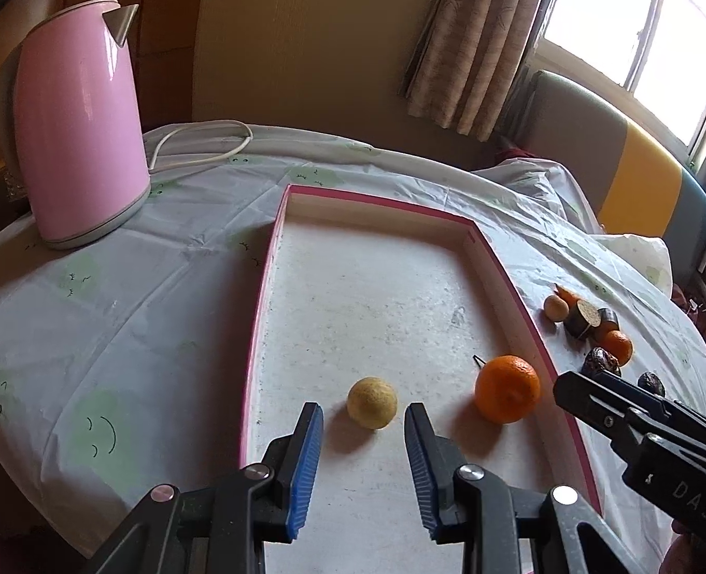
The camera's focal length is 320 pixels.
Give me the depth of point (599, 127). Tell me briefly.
The estimated depth of point (599, 127) from the camera is 771 millimeters.
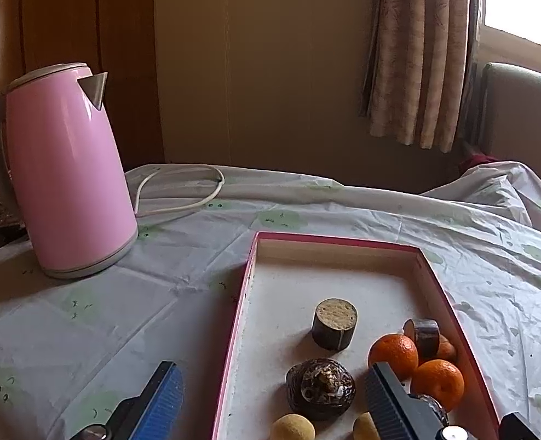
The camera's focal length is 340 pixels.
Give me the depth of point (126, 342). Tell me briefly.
The estimated depth of point (126, 342) from the camera is 263 millimeters.
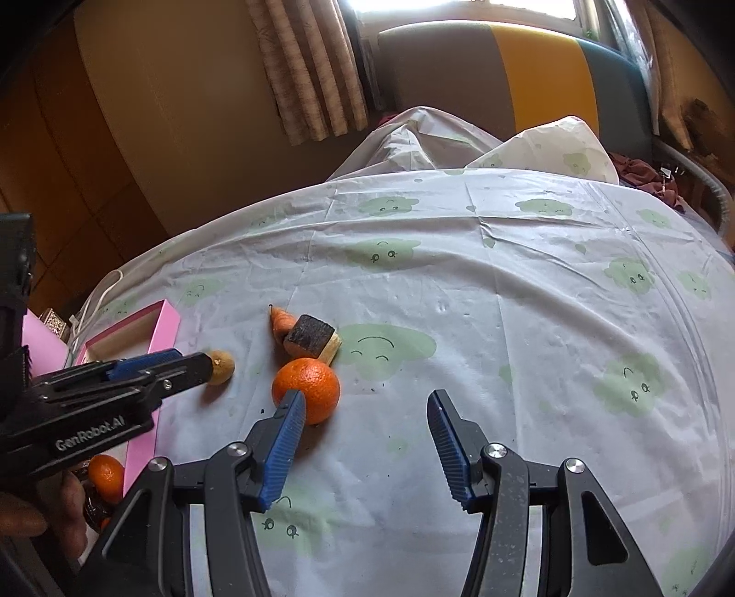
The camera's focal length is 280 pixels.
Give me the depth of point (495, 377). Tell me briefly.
The estimated depth of point (495, 377) from the camera is 153 millimeters.
